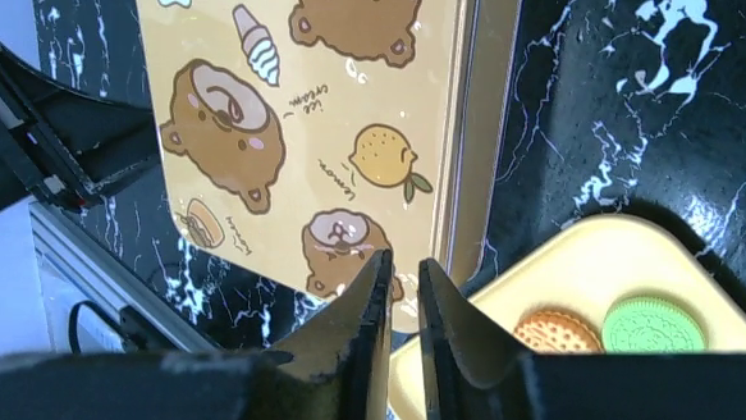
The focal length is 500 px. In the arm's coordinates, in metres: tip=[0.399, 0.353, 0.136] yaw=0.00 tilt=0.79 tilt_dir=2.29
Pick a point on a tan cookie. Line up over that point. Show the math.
Tan cookie: at (557, 331)
Spot straight below the gripper: (540, 175)
Error right in the image ≈ 0.018 m
Error up in the image ≈ -0.076 m
Image right, in the arm's axes = (cos(yaw), sin(yaw)) = (cos(0.00), sin(0.00)) = (1.000, 0.000)
Image up, in the arm's axes = (-sin(yaw), cos(yaw)) = (0.000, 1.000)
Move = error right * image right + error up * image up = 0.018 * (1.000, 0.000) + (-0.076) * (0.000, 1.000) = (0.018, -0.076) m
New position = tip + move = (0.399, 0.353) + (0.018, -0.076) = (0.417, 0.277) m
Length of the move = sqrt(0.018^2 + (-0.076)^2) = 0.078 m
Lined up to begin with (within 0.02 m)? 0.078 >= 0.02, so no
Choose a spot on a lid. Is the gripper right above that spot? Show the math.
Lid: at (300, 105)
Spot straight below the gripper: (540, 175)
Error right in the image ≈ -0.094 m
Error up in the image ≈ 0.035 m
Image right, in the arm's axes = (cos(yaw), sin(yaw)) = (cos(0.00), sin(0.00)) = (1.000, 0.000)
Image up, in the arm's axes = (-sin(yaw), cos(yaw)) = (0.000, 1.000)
Move = error right * image right + error up * image up = -0.094 * (1.000, 0.000) + 0.035 * (0.000, 1.000) = (-0.094, 0.035) m
New position = tip + move = (0.399, 0.353) + (-0.094, 0.035) = (0.305, 0.388) m
Length of the move = sqrt((-0.094)^2 + 0.035^2) = 0.100 m
Lined up (within 0.02 m)? 0.100 >= 0.02, so no
